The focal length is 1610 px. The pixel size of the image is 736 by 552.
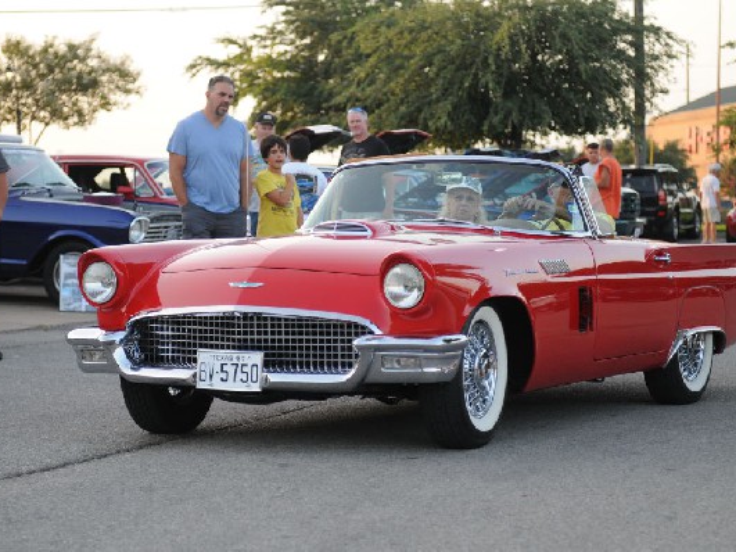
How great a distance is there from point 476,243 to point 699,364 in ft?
7.43

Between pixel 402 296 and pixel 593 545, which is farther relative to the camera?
pixel 402 296

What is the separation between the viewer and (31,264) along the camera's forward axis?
623 inches

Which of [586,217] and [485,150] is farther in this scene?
[485,150]

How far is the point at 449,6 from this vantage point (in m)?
43.7

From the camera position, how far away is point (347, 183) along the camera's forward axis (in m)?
8.13

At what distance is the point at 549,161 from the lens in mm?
8469

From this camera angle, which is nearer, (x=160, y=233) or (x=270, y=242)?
(x=270, y=242)

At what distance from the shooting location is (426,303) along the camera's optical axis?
21.2 ft

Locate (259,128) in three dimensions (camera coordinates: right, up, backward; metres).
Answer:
(-0.89, 1.21, -13.17)

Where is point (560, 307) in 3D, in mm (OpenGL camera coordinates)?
(869, -141, -7253)

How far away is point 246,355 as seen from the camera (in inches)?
259

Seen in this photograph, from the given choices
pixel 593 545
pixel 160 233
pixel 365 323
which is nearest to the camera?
pixel 593 545

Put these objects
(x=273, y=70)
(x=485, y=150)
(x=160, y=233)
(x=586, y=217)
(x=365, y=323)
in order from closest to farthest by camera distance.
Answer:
(x=365, y=323) < (x=586, y=217) < (x=485, y=150) < (x=160, y=233) < (x=273, y=70)

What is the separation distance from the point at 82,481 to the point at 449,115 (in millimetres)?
37030

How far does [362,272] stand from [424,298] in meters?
0.30

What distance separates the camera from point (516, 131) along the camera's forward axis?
4219cm

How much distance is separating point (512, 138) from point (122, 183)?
82.7ft

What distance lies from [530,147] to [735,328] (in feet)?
112

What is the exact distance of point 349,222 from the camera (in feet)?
25.1

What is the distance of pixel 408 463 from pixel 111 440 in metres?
1.47

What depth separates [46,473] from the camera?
20.4 ft

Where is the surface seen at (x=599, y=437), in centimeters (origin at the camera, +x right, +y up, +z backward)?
(103, -72, -716)
